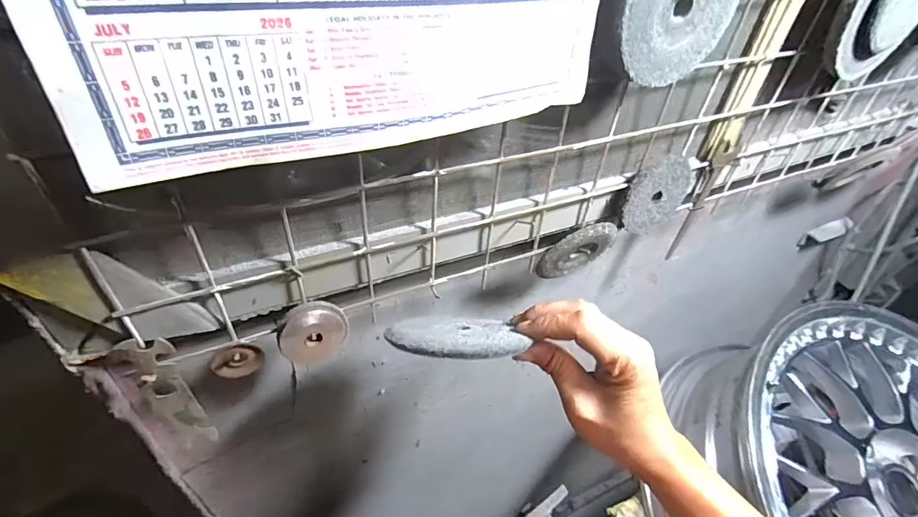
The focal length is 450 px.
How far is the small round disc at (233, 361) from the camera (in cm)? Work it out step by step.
Edge pixels: (210, 368), (264, 355)
Physical size ≈ 4.2 cm
Size in pixels = sqrt((264 - 210)^2 + (368 - 355)^2) = 56 px
Distance = focal length * physical size / size in pixels = 450 * 4.2 / 56 = 33.8 cm
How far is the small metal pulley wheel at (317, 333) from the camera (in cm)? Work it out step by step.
Edge pixels: (277, 333), (348, 333)
Physical size ≈ 5.4 cm
Size in pixels = 348 - 277 = 71 px
Distance = focal length * physical size / size in pixels = 450 * 5.4 / 71 = 34.2 cm
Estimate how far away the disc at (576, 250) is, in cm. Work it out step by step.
Edge pixels: (535, 273), (618, 228)
Physical size ≈ 9.5 cm
Size in pixels = sqrt((618 - 535)^2 + (273 - 228)^2) = 94 px
Distance = focal length * physical size / size in pixels = 450 * 9.5 / 94 = 45.5 cm
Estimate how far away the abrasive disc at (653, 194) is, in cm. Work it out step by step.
Edge pixels: (621, 221), (694, 172)
Physical size ≈ 8.9 cm
Size in pixels = sqrt((694 - 621)^2 + (221 - 172)^2) = 88 px
Distance = focal length * physical size / size in pixels = 450 * 8.9 / 88 = 45.5 cm
